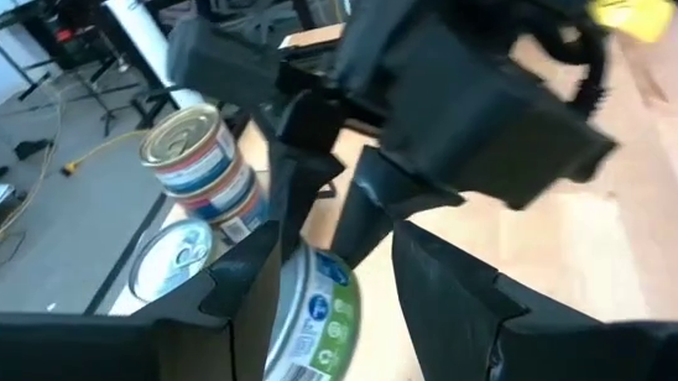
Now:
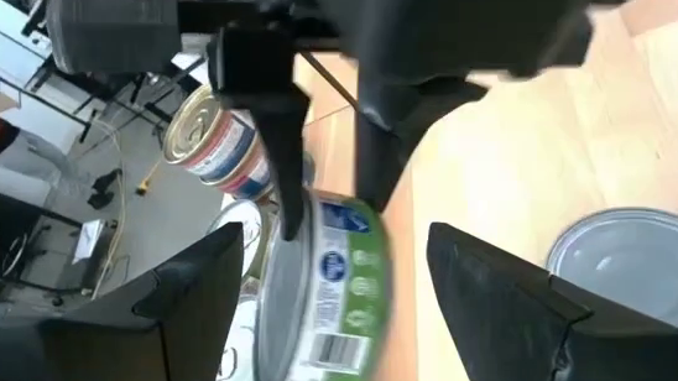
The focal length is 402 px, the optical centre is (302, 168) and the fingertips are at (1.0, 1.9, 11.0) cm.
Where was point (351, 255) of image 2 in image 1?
[333, 302]
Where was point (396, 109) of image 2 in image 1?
[392, 193]
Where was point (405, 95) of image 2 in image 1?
[402, 184]
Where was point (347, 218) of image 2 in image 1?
[332, 269]
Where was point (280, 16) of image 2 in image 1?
[339, 96]
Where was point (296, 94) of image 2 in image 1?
[332, 160]
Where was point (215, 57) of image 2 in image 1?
[283, 111]
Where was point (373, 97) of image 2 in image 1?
[374, 176]
